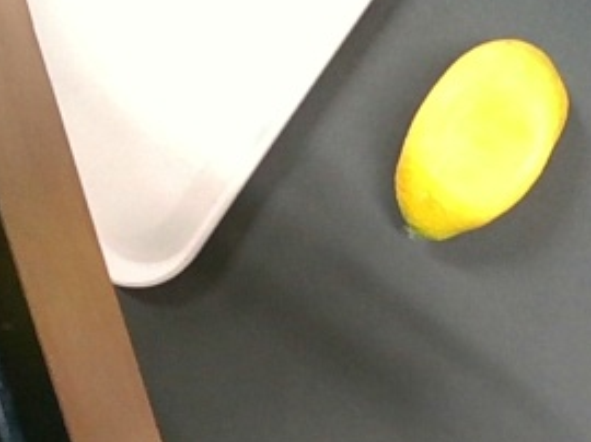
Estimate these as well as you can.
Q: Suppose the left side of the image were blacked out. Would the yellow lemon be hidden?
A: no
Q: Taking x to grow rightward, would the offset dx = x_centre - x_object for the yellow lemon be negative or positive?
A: negative
